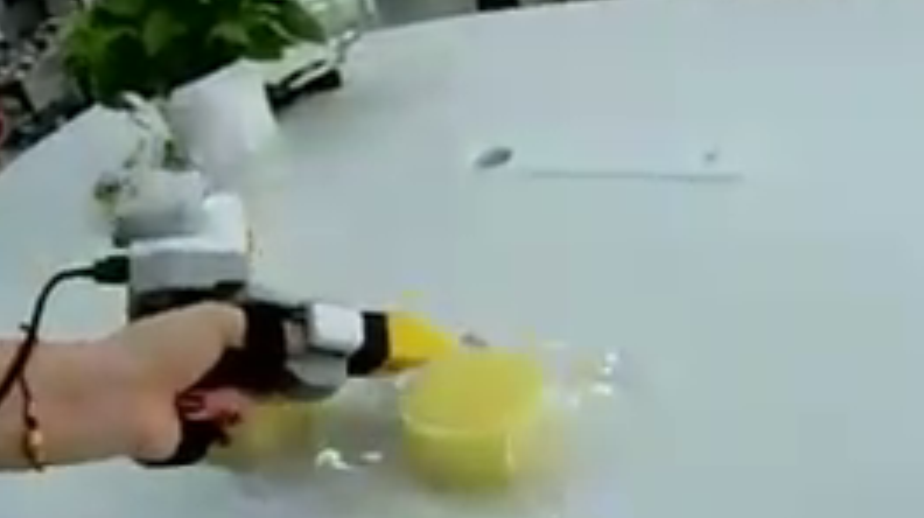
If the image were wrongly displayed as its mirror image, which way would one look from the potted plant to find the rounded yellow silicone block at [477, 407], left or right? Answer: left
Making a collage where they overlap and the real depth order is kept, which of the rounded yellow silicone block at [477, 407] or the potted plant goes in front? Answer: the rounded yellow silicone block
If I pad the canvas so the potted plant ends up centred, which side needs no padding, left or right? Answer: right
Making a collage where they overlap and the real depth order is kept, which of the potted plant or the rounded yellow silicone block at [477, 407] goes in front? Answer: the rounded yellow silicone block
